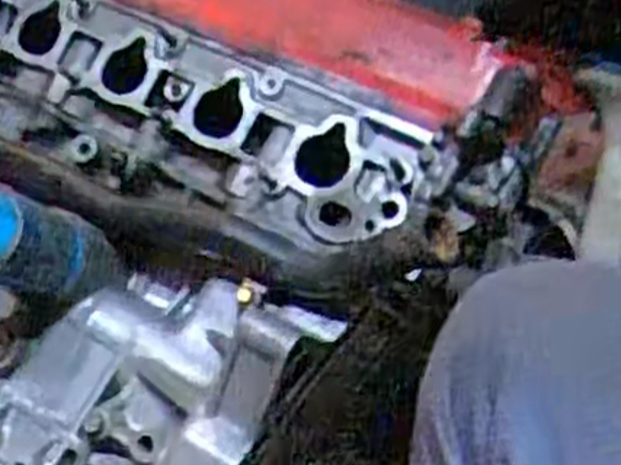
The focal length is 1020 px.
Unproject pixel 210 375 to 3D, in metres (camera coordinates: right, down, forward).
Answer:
(-0.069, 0.098, 0.695)

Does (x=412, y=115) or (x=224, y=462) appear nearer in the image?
(x=224, y=462)

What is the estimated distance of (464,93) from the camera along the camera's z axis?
0.724 m

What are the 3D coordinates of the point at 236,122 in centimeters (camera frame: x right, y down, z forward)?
(-5.6, -8.3, 76.8)

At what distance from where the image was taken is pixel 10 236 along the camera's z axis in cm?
67.8

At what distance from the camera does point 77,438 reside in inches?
27.85

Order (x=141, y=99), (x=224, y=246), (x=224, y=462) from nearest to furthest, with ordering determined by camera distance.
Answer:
(x=224, y=462)
(x=224, y=246)
(x=141, y=99)

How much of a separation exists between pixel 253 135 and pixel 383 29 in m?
0.123

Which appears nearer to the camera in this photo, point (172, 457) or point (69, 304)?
point (172, 457)

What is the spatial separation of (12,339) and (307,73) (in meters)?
0.296

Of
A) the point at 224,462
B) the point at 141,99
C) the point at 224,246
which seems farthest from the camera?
the point at 141,99

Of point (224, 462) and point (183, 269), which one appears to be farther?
point (183, 269)

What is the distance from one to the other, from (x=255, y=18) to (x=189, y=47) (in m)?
0.063

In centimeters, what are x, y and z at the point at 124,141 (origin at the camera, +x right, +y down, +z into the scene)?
(-14.5, -7.1, 78.8)

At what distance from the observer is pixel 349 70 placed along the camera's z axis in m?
0.748

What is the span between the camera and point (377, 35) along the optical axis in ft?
2.475

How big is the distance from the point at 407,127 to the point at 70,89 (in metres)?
0.277

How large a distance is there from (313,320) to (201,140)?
0.598 feet

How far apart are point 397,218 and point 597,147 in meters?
0.441

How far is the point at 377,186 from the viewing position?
72.2cm

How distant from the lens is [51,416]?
72.0 centimetres

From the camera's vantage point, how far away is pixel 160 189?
0.785 m

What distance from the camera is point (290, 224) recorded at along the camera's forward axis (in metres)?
0.725
